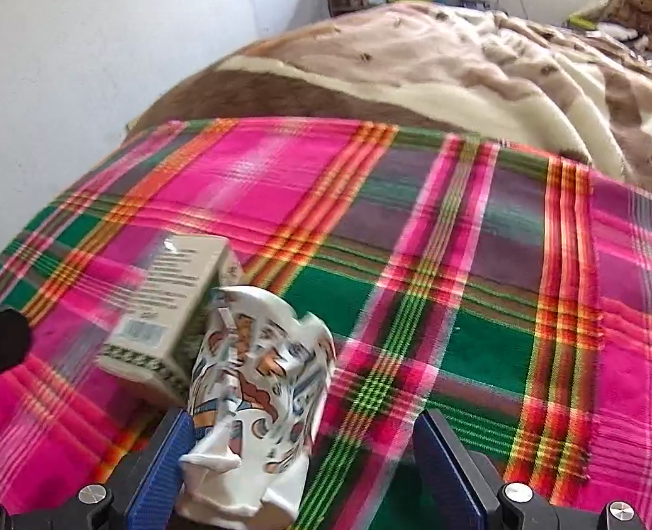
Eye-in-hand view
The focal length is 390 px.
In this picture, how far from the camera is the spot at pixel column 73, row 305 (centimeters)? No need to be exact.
It's about 19 cm away.

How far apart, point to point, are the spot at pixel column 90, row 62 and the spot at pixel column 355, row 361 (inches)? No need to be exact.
Straight line: 49 in.

